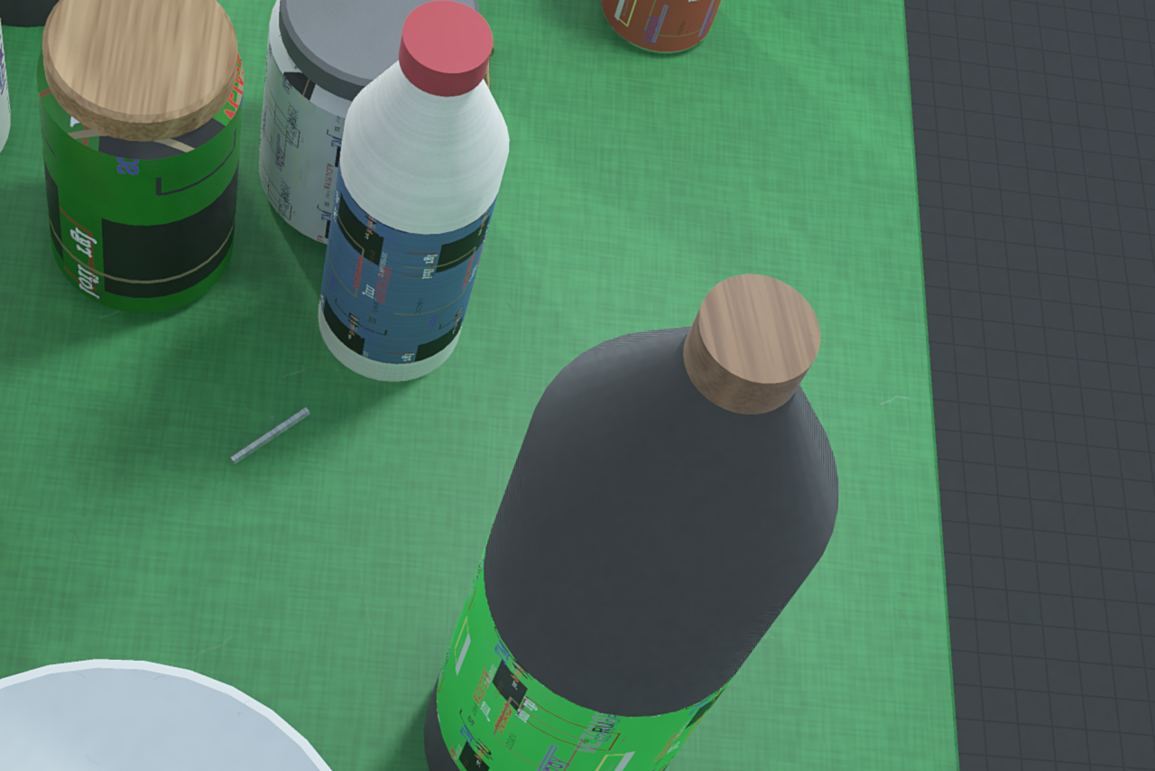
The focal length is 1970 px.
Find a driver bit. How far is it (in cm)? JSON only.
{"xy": [270, 435], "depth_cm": 77.3}
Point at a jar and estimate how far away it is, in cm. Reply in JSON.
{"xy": [141, 147], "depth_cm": 69.1}
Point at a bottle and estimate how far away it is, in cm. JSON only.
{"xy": [642, 543], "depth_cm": 50.5}
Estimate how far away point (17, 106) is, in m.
0.826
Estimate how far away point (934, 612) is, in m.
0.794
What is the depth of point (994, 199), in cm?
207.0
